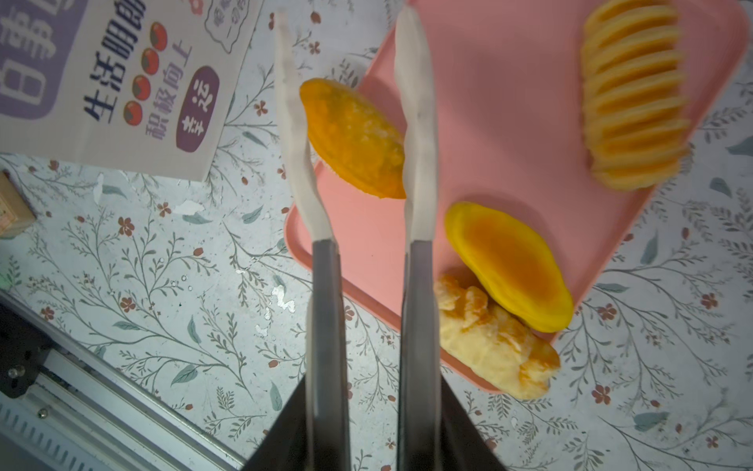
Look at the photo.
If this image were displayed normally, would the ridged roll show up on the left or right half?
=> right
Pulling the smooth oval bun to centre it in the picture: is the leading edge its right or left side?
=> left
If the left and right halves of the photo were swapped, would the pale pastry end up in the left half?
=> yes
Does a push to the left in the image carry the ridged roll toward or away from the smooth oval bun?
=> toward
